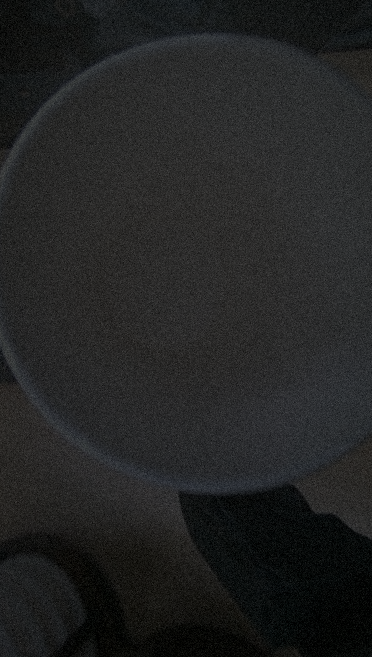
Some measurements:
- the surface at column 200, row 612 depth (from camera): 18 cm
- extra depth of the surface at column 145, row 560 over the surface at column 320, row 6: 14 cm
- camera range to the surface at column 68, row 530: 21 cm
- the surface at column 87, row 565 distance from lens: 19 cm
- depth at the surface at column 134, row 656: 17 cm
